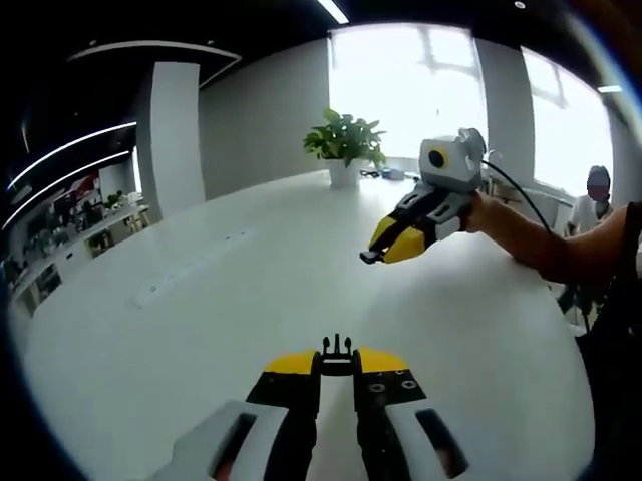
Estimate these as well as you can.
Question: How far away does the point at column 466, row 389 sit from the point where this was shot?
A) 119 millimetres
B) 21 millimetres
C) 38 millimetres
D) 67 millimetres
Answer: A

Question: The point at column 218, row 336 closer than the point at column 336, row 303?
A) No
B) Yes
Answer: B

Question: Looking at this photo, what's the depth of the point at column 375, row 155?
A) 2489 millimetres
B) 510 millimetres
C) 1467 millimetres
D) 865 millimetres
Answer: D

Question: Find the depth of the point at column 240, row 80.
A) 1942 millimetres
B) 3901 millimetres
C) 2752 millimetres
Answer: A

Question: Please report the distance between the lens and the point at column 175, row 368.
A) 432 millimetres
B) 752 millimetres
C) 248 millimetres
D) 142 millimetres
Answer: D

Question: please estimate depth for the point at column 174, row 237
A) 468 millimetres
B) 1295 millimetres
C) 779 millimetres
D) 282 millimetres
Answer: A

